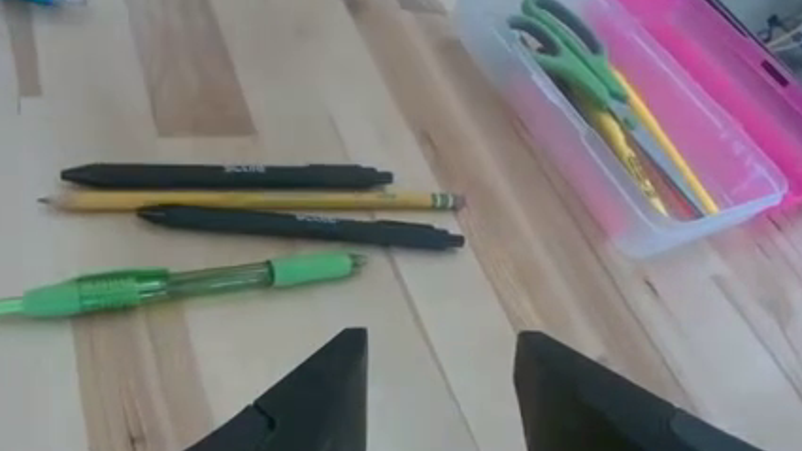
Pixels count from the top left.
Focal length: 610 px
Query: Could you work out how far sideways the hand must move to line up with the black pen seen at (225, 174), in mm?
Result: left by 81 millimetres
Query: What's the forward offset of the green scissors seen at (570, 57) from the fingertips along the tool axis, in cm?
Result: 32.7 centimetres
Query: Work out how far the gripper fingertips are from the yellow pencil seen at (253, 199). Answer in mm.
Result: 176 millimetres
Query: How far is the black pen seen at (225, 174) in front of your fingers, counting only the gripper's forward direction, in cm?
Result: 16.5 centimetres
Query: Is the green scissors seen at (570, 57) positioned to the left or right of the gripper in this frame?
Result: right
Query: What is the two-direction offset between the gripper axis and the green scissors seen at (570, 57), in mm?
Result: right by 111 millimetres, up by 33 millimetres
